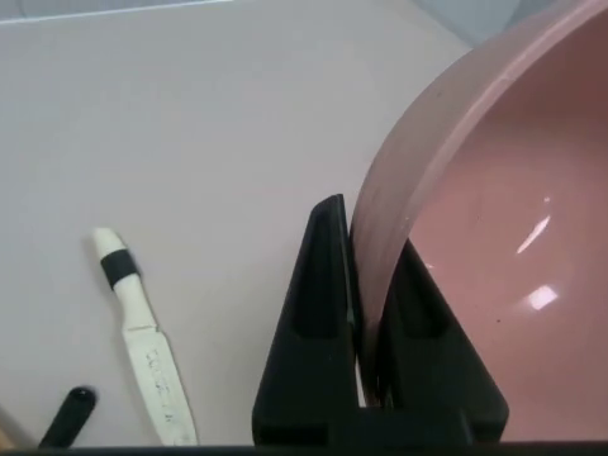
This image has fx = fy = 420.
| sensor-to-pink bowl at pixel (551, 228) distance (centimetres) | 14.9 |
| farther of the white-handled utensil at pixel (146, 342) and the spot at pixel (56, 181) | spot at pixel (56, 181) |
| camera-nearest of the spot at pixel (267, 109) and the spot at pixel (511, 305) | spot at pixel (511, 305) |
